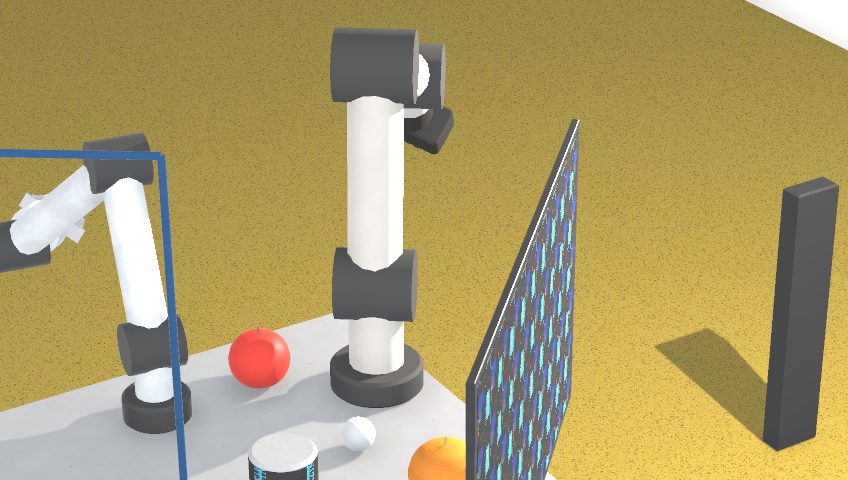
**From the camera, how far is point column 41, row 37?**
around 6.12 meters

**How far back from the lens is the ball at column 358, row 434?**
around 2.39 meters

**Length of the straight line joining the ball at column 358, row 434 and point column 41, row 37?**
around 3.97 meters

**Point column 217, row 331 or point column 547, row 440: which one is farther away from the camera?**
point column 217, row 331

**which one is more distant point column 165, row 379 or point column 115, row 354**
point column 115, row 354

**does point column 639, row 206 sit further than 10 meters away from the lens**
nope

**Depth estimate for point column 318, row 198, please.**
around 5.15 meters

